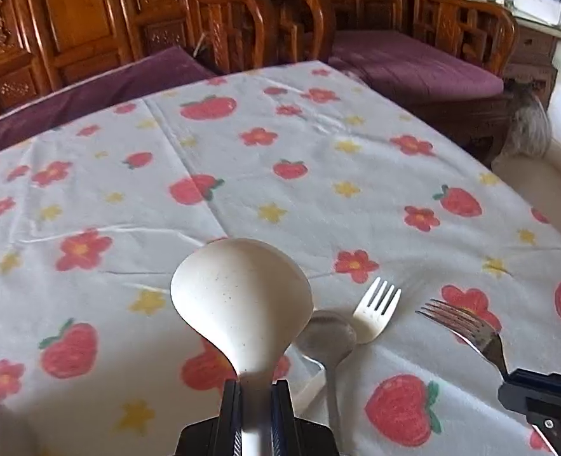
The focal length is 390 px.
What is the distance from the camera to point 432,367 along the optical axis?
241 millimetres

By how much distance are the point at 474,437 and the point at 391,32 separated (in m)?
1.416

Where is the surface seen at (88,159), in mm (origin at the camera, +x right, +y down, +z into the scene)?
(-235, -93, 442)

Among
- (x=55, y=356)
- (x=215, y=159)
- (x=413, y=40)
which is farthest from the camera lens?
(x=413, y=40)

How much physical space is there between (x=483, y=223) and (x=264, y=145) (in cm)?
25.1

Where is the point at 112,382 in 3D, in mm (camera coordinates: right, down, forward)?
(-113, 101, 231)

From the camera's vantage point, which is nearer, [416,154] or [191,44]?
[416,154]

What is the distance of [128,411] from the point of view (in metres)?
0.215

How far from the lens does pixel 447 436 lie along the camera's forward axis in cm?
20.4

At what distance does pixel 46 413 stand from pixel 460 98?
42.06 inches

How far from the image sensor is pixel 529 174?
1389mm

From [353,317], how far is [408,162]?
230 mm

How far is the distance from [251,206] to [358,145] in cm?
16.3

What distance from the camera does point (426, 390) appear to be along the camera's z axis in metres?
0.229

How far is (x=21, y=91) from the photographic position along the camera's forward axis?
942mm

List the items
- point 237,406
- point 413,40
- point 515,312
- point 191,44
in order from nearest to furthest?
1. point 237,406
2. point 515,312
3. point 191,44
4. point 413,40

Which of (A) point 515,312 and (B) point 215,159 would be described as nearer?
(A) point 515,312

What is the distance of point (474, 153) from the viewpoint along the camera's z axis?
3.690 ft

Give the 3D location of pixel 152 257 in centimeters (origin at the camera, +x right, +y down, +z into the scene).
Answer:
(-10.7, 2.3, 31.6)

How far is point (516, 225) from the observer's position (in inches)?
13.93

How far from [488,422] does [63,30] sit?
50.36 inches

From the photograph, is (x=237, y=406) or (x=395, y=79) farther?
(x=395, y=79)

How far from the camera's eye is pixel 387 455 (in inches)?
7.75
